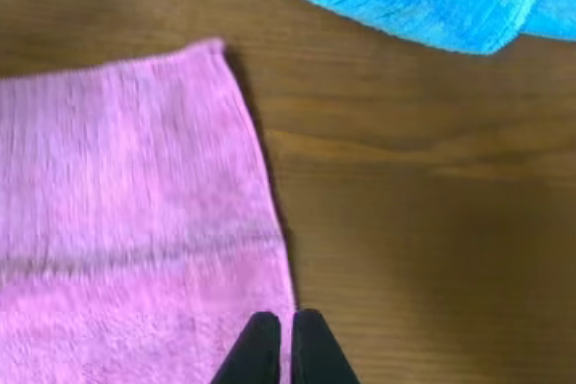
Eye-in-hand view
Input: Depth estimate for the cloth at column 32, row 262, please.
A) 19.0 cm
B) 29.7 cm
Output: B
Input: Give the lateral move that would center the gripper on the cloth at column 32, row 262.
A) left by 14.4 cm
B) right by 14.4 cm
Output: A
